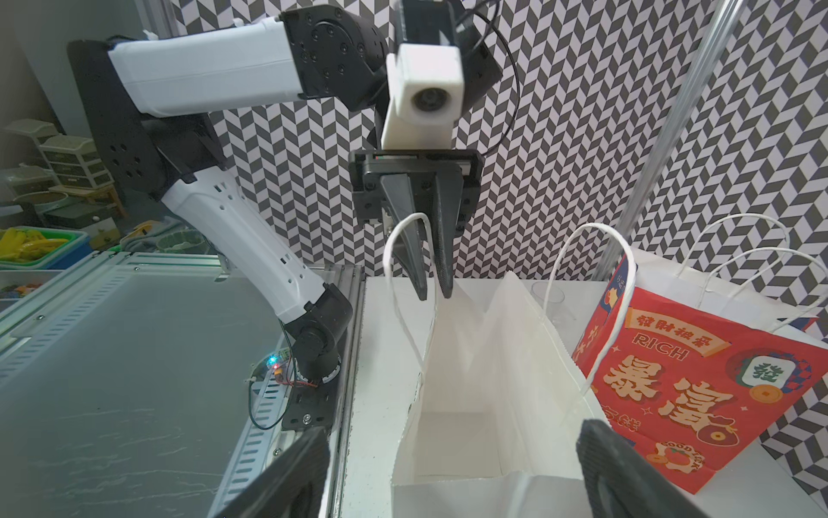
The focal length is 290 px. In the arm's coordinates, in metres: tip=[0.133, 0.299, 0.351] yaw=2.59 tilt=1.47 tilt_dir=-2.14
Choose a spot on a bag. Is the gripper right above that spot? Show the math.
Bag: at (697, 380)
Spot straight below the gripper: below the image
Offset right in the image ≈ 0.336 m
Offset up in the image ≈ 0.177 m
Image right, in the arm's axes = (cos(yaw), sin(yaw)) = (cos(2.59), sin(2.59)) = (-0.852, 0.524)
Image up, in the arm's axes = (-sin(yaw), cos(yaw)) = (-0.524, -0.852)
Move = offset right * image right + offset up * image up = 0.336 * (-0.852, 0.524) + 0.177 * (-0.524, -0.852) = (-0.379, 0.025) m
New position = tip + move = (0.133, 0.299) + (-0.379, 0.025) = (-0.246, 0.324) m
Distance to move = sqrt((-0.379)^2 + 0.025^2) = 0.380 m
Lined up (within 0.02 m)? 0.380 >= 0.02, so no
